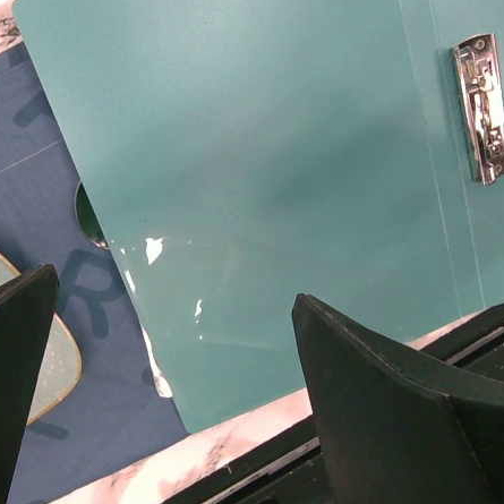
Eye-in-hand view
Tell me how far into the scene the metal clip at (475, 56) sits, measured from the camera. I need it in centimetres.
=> 29.6 centimetres
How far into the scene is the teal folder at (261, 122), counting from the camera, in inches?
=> 11.6 inches
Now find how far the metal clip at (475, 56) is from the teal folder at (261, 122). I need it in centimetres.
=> 15.3 centimetres
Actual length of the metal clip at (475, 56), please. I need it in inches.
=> 3.9 inches
